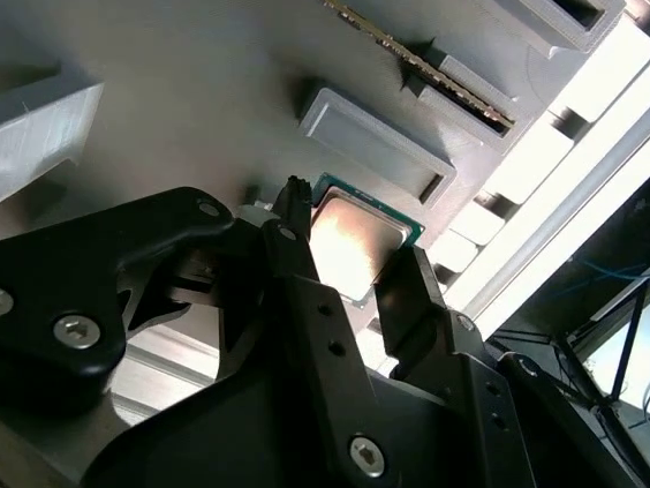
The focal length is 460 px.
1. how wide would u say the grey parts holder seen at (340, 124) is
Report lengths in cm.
1.6 cm
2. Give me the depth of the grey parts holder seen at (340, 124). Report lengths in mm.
158 mm
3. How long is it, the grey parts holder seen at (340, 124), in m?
0.058 m
